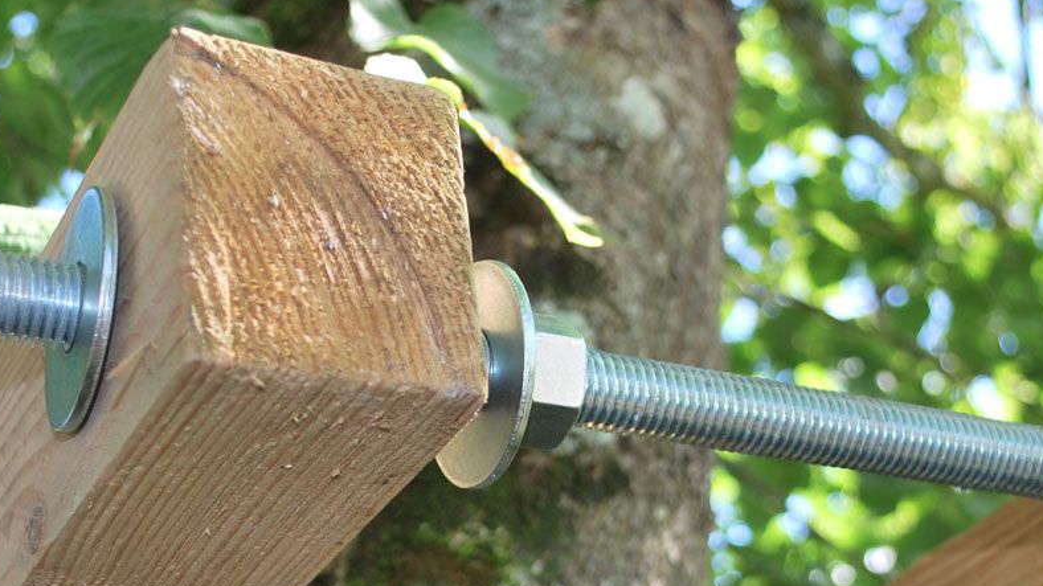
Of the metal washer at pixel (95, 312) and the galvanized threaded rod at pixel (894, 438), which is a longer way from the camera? galvanized threaded rod
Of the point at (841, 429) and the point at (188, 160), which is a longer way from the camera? point at (841, 429)
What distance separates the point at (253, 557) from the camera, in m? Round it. 0.50
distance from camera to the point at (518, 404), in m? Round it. 0.49
